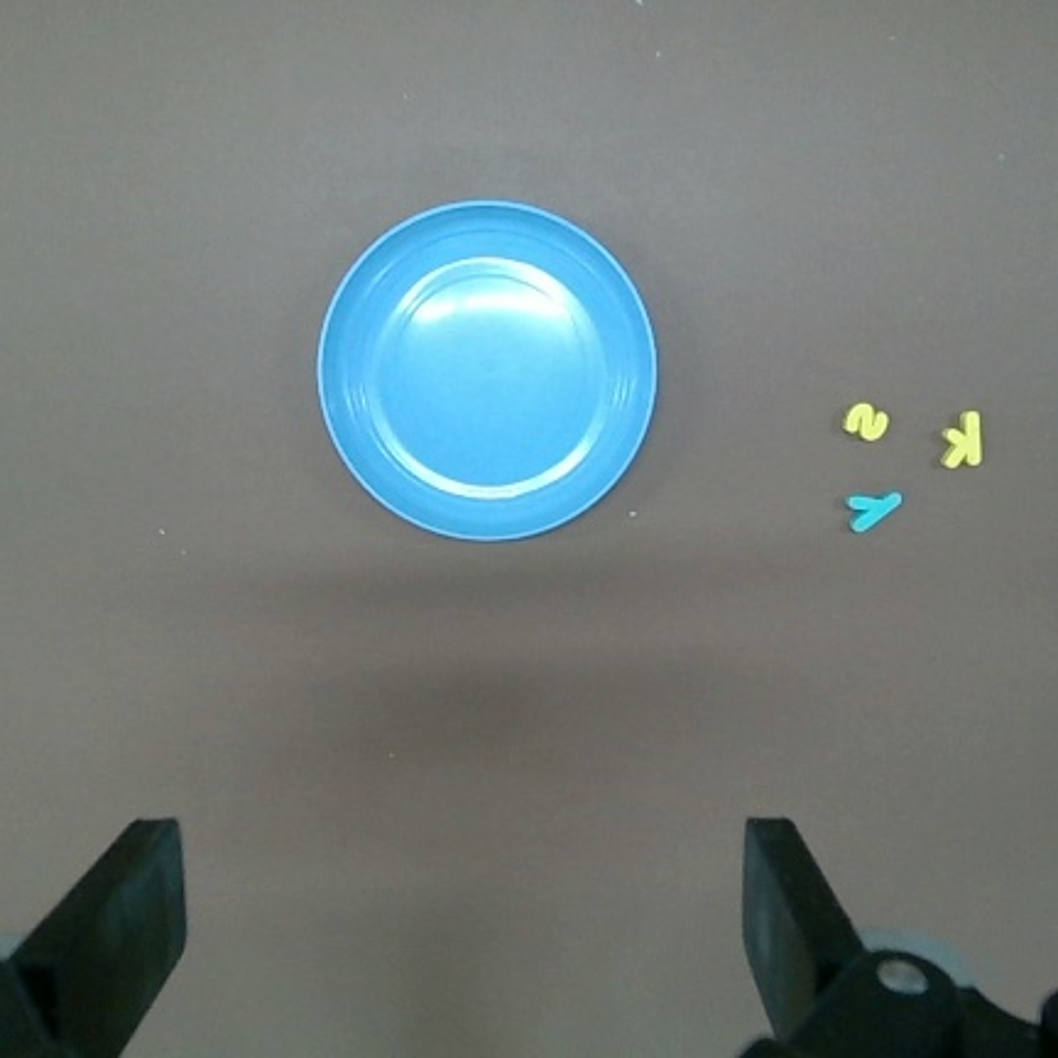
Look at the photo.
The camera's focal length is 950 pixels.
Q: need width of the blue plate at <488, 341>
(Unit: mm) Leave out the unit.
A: 196
